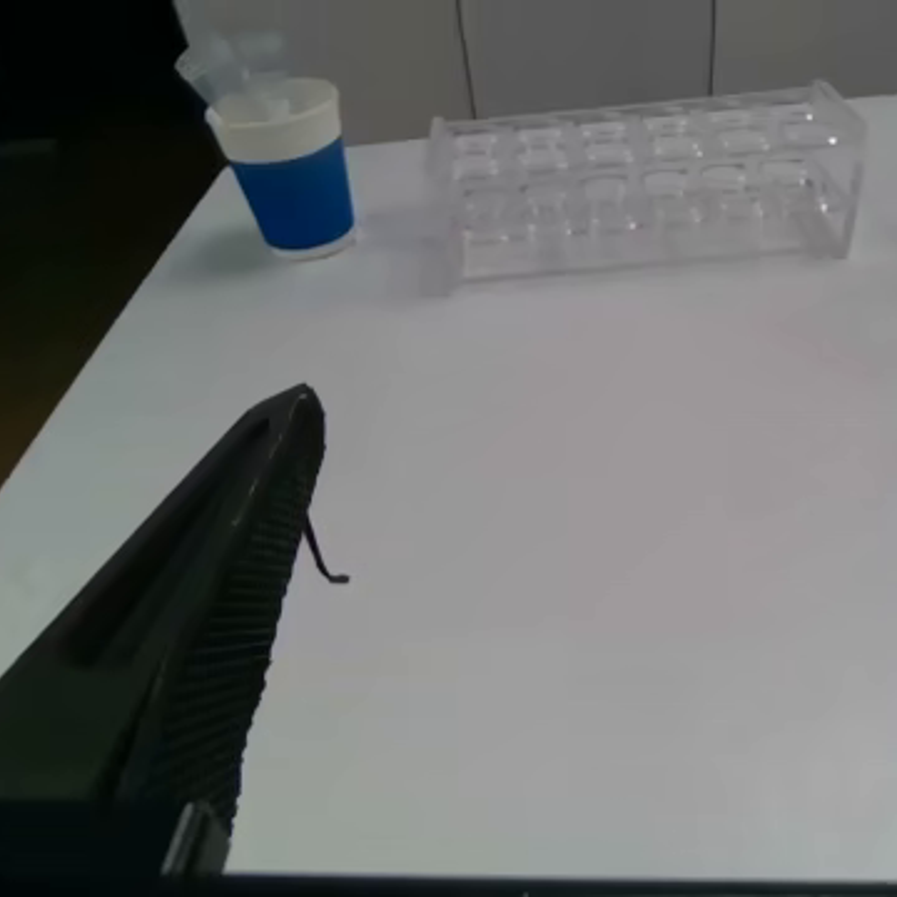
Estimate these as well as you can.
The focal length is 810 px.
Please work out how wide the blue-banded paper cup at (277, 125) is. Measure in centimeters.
roughly 6.2 cm
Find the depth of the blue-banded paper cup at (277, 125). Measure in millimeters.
It's about 454 mm away.
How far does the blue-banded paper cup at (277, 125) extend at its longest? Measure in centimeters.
Roughly 10.3 cm at its longest.
